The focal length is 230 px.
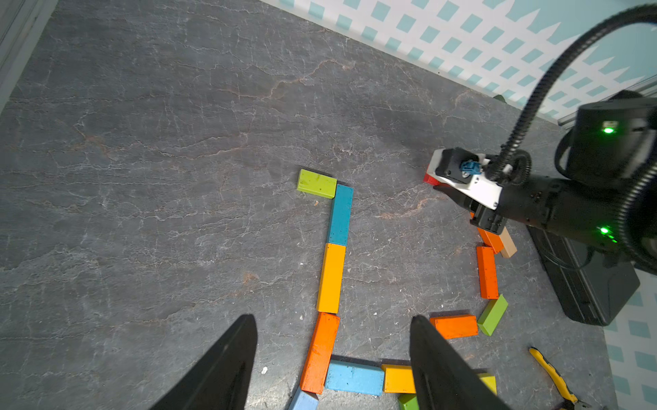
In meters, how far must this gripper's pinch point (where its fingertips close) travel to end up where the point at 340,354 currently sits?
0.282

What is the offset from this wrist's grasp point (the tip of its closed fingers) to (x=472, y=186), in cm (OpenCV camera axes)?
(15.9, -6.4, 16.3)

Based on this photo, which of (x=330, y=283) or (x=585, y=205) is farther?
(x=330, y=283)

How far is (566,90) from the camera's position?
59.6cm

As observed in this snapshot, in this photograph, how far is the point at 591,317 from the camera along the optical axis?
1.488 feet

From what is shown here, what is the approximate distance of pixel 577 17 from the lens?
43.3 centimetres

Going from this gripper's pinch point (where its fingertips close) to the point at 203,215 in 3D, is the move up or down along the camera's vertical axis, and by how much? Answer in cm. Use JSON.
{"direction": "up", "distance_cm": 2.9}

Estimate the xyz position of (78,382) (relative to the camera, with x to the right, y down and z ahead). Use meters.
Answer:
(-0.262, 0.179, 0.238)

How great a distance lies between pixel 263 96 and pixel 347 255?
0.278m

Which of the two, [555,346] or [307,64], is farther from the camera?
[555,346]

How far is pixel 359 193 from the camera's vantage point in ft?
1.296

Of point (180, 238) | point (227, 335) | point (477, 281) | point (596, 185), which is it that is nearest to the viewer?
point (227, 335)

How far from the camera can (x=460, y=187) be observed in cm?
26.1

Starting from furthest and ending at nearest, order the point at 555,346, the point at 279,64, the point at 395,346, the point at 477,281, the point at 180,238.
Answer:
the point at 555,346
the point at 477,281
the point at 279,64
the point at 395,346
the point at 180,238

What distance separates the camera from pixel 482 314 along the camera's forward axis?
0.422 meters

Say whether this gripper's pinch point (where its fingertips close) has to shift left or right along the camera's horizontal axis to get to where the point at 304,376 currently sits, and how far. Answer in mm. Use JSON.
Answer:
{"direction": "left", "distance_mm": 35}

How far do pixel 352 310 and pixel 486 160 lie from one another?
0.855 ft

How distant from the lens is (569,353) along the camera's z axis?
1.559 ft

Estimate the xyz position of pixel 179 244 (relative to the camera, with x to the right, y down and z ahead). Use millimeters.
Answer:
(-194, 55, 293)

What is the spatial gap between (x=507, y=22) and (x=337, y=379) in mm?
670

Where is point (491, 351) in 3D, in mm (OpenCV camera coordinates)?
(289, 258, 413)

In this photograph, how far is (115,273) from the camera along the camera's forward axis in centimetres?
26.7

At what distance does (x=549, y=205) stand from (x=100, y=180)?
520mm

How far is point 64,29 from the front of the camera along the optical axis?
302mm

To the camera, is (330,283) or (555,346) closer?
(330,283)

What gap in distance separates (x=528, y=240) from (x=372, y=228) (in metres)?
0.389

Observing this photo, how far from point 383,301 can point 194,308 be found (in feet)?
0.881
